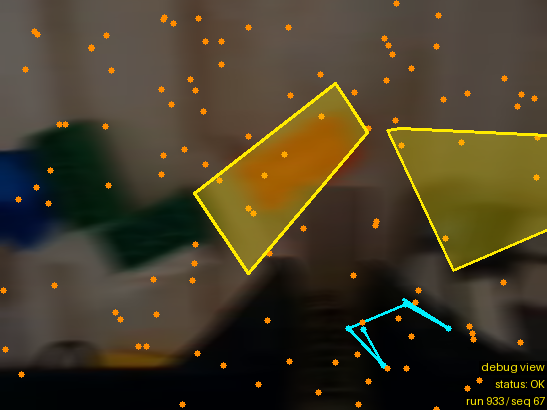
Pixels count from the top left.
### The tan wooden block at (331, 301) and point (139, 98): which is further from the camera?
Point (139, 98).

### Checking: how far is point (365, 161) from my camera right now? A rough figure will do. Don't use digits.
Two hundred forty-eight millimetres.

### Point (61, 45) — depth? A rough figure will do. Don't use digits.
Two hundred sixty-one millimetres.

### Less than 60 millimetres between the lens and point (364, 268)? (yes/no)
No.

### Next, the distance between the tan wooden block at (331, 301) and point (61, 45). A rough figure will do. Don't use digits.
Two hundred fifty millimetres.

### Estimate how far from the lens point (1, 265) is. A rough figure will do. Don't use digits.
Three hundred fifteen millimetres.

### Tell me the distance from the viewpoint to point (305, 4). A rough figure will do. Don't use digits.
Two hundred thirty-one millimetres.

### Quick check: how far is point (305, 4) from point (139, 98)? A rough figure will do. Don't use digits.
One hundred twelve millimetres.

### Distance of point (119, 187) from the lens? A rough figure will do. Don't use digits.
Two hundred seventy-six millimetres.

